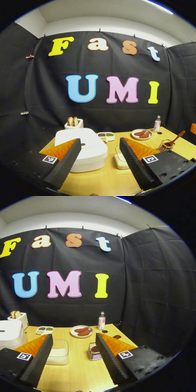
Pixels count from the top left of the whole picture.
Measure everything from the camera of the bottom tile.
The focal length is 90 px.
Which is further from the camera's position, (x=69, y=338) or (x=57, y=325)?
(x=57, y=325)

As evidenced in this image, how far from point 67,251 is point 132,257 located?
876 mm

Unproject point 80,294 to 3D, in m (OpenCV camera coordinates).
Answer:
(-0.182, 0.002, 0.909)

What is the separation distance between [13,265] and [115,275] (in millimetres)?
1224

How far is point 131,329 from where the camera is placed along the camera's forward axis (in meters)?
1.005

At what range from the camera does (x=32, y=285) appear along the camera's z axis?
27.19 inches

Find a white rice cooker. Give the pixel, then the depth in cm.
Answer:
[6, 334], 19.9 cm

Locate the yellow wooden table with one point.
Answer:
[75,372]

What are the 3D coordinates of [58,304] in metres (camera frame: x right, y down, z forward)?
(-0.396, 0.127, 0.823)

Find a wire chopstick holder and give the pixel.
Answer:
(93, 354)

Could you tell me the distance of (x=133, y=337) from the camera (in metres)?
0.947

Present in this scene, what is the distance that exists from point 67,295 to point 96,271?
45.1cm

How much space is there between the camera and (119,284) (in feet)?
3.647

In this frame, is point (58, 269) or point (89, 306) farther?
point (89, 306)

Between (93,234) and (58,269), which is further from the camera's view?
(93,234)

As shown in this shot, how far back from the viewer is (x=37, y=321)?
0.739 metres

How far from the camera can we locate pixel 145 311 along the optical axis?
909 millimetres

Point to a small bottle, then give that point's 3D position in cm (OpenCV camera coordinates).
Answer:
(101, 320), at (4.2, 26.8, 74.9)

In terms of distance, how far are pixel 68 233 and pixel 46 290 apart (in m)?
0.869

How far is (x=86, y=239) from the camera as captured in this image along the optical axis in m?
0.921

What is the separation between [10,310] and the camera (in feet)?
1.811
